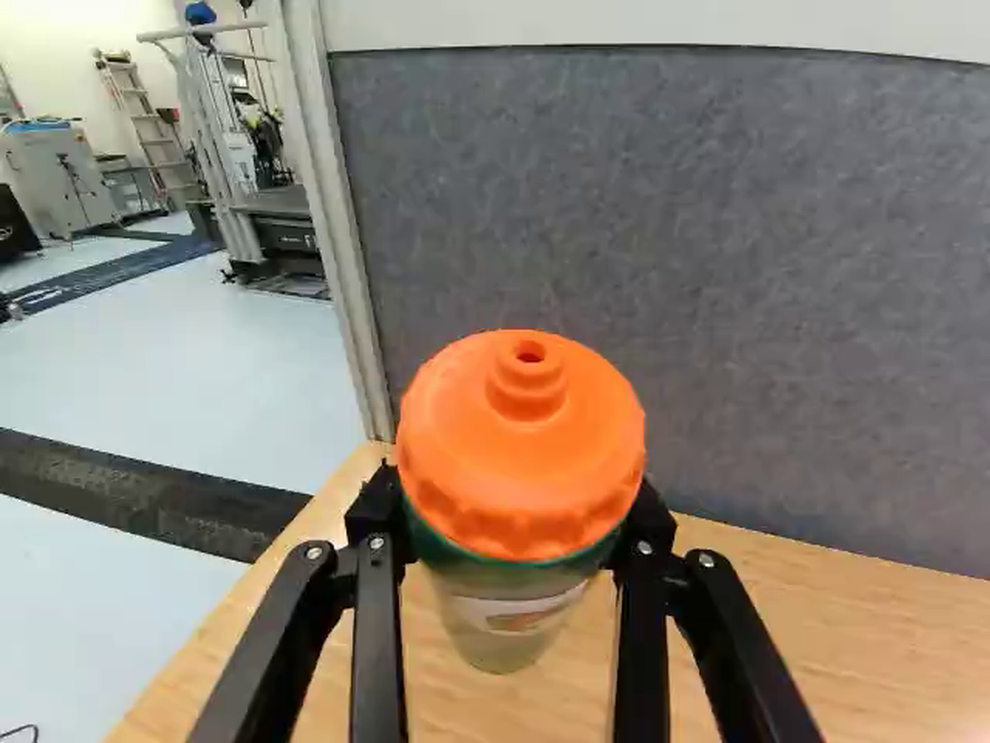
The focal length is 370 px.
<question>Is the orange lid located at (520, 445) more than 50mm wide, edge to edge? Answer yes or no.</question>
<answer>yes</answer>
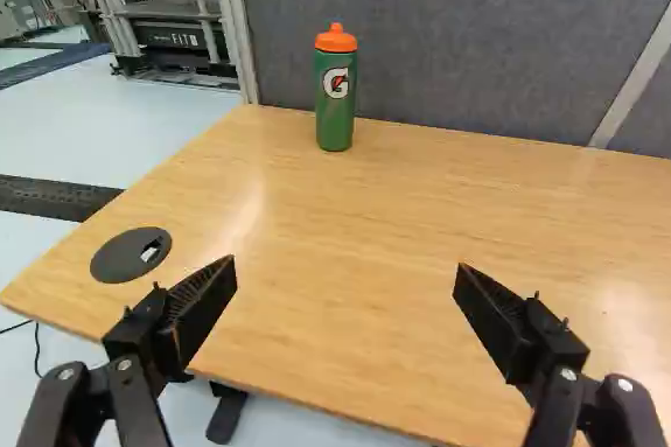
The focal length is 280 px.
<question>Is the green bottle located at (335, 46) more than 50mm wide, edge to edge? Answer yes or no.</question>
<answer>yes</answer>
